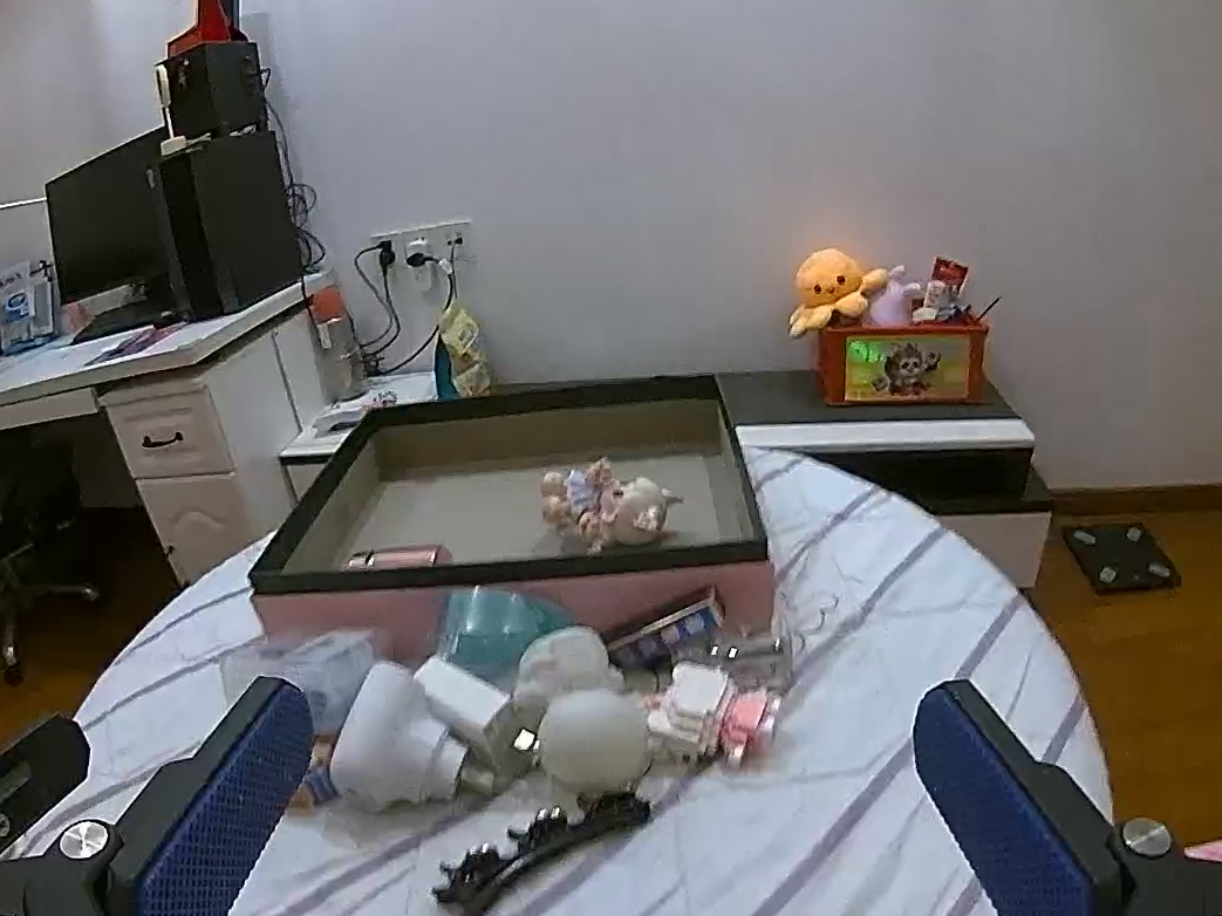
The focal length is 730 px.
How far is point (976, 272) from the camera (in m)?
1.378
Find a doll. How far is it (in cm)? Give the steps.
Location: (612, 505)
Endpoints: (543, 514), (669, 493)
Apparent size = √((669 − 543)² + (514 − 493)²) = 128 px
Physical size ≈ 7.6 cm
Distance from the camera = focal length × physical size / apparent size = 730 × 7.6 / 128 = 43.3 cm
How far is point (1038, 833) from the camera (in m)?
0.067
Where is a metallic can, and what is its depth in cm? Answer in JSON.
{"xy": [401, 555], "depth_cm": 37.9}
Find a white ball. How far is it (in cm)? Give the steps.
Location: (594, 740)
Endpoints: (537, 759), (648, 729)
Apparent size = √((648 − 537)² + (759 − 729)²) = 115 px
Physical size ≈ 4.7 cm
Distance from the camera = focal length × physical size / apparent size = 730 × 4.7 / 115 = 29.8 cm
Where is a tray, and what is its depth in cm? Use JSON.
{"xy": [509, 573], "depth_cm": 34.9}
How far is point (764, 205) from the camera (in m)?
1.392
